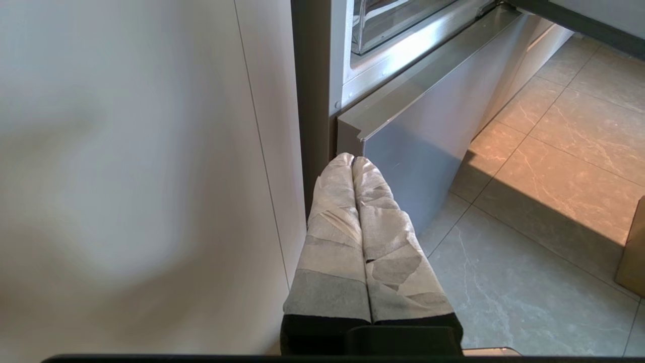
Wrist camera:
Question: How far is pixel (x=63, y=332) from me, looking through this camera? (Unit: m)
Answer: 0.341 m

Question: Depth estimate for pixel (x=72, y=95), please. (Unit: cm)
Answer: 23.5 cm

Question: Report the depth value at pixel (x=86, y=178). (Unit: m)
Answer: 0.274 m

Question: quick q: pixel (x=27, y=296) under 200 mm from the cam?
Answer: No

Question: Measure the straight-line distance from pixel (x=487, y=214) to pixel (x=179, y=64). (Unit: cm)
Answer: 132.7 cm

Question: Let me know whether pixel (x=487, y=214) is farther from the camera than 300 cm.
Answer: No

